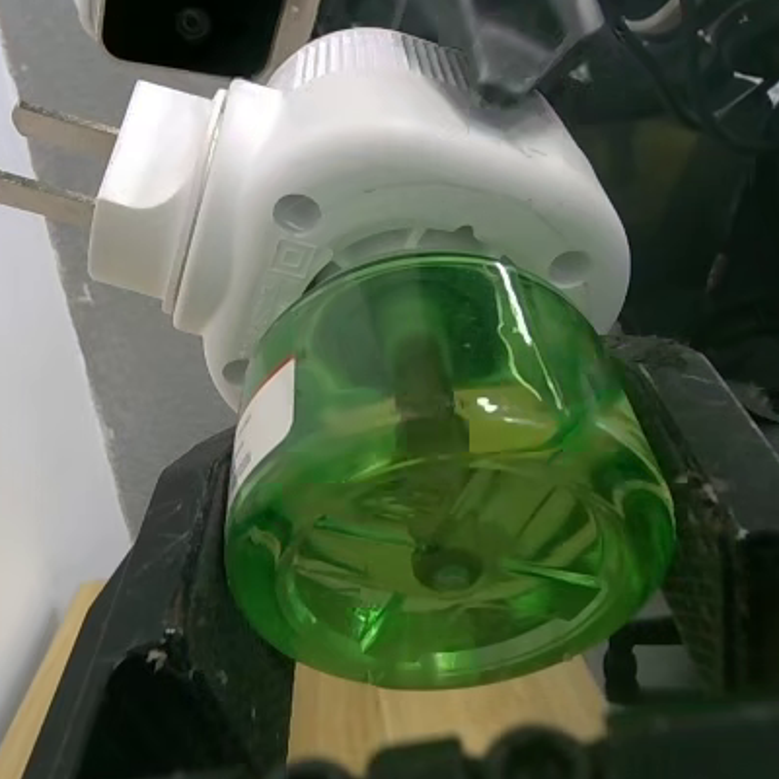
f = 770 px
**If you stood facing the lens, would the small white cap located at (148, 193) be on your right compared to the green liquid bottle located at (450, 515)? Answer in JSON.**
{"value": "yes"}

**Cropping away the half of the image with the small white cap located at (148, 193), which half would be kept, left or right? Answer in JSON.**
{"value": "right"}

